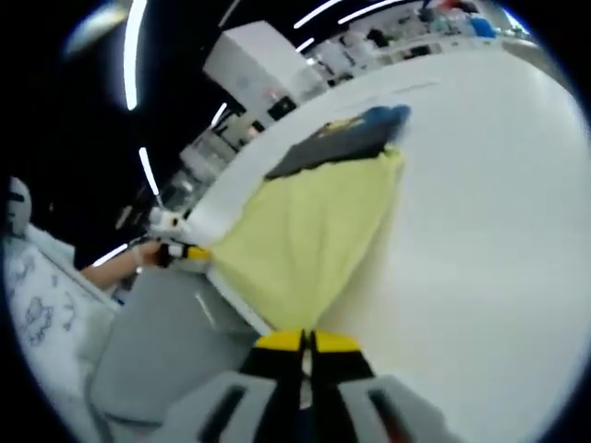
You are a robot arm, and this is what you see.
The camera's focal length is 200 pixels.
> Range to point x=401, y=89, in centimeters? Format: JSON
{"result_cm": 34.6}
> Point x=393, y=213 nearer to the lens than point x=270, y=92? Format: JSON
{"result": true}
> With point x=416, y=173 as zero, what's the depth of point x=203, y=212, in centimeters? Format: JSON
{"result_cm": 77.6}
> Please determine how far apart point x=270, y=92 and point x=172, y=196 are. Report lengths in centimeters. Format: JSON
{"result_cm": 470.4}
